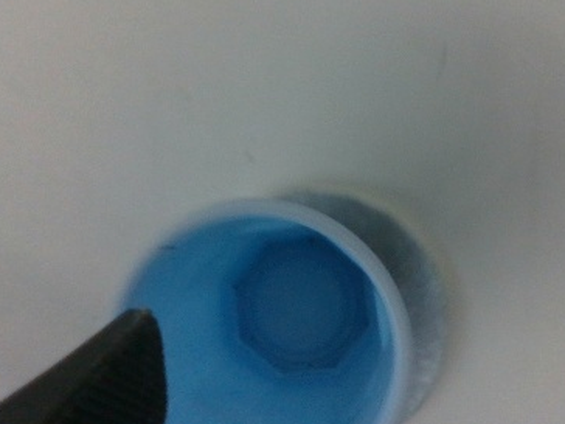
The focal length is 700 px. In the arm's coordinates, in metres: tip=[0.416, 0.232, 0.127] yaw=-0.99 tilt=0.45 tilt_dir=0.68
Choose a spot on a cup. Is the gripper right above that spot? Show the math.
Cup: pixel (266, 288)
Spot straight below the gripper: (371, 313)
Offset right in the image ≈ -0.035 m
Offset up in the image ≈ 0.009 m
Image right, in the arm's axes = (cos(yaw), sin(yaw)) = (cos(-0.99), sin(-0.99)) = (0.549, -0.836)
Image up, in the arm's axes = (-sin(yaw), cos(yaw)) = (0.836, 0.549)
Move = offset right × image right + offset up × image up = -0.035 × (0.549, -0.836) + 0.009 × (0.836, 0.549) = (-0.012, 0.034) m
New position = tip + move = (0.416, 0.232) + (-0.012, 0.034) = (0.404, 0.266) m
Length of the move = √((-0.012)² + 0.034²) = 0.036 m
Lined up (within 0.02 m)? 0.036 ≥ 0.02, so no
